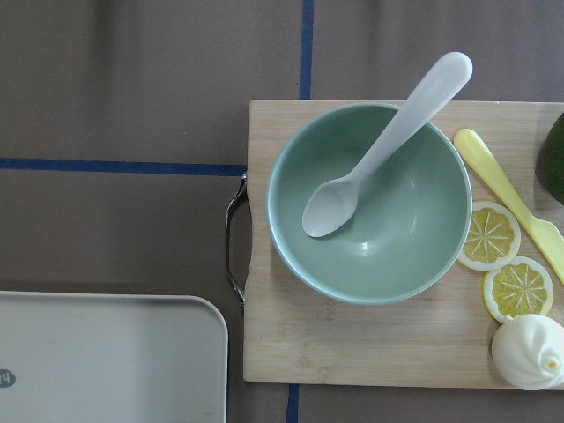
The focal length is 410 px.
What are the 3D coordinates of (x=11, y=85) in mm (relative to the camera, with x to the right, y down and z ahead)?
(-249, -115, 371)

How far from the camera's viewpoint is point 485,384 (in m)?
0.338

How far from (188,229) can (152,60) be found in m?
0.156

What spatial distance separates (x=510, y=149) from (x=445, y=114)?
62 millimetres

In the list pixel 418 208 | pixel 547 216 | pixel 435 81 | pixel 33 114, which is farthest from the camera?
pixel 33 114

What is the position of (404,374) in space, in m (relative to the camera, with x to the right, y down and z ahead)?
(0.101, 0.136, 0.339)

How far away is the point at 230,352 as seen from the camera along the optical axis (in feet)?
1.170

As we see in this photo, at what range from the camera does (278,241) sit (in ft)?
0.904

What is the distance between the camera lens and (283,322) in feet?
1.119

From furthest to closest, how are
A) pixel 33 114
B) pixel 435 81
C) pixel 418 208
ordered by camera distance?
pixel 33 114 → pixel 418 208 → pixel 435 81

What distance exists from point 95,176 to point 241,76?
0.520 ft

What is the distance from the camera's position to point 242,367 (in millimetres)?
355

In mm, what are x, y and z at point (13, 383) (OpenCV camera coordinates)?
(-240, 155, 361)

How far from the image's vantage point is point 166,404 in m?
0.356

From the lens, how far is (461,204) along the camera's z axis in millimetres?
277

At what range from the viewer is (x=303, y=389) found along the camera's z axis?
353mm

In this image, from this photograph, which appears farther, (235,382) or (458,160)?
(235,382)

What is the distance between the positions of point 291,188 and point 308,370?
0.155 metres

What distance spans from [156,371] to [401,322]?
0.216 meters

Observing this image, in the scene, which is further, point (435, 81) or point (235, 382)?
point (235, 382)

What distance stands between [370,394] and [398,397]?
24 mm

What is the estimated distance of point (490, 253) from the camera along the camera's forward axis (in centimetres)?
34.0

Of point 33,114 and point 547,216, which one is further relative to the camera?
point 33,114
